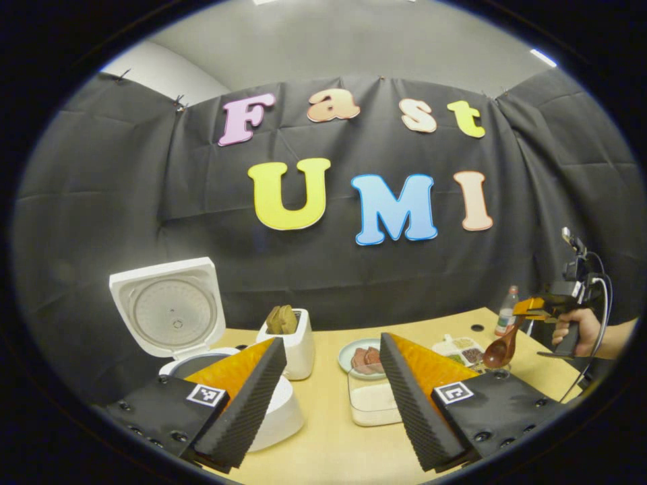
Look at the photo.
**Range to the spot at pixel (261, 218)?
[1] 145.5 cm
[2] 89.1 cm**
[2] 89.1 cm

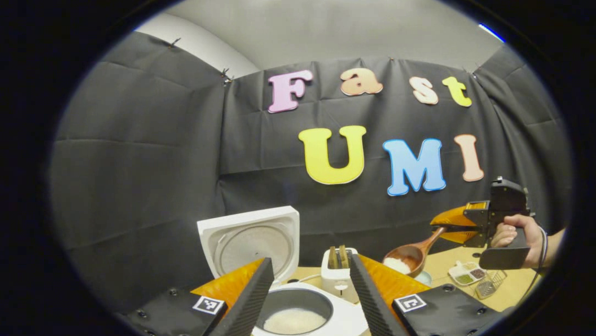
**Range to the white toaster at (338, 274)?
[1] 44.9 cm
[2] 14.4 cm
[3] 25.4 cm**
[1] 44.9 cm

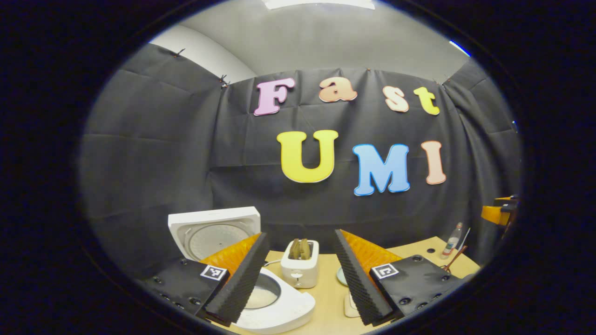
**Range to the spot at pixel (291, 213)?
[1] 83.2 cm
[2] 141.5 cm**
[1] 83.2 cm

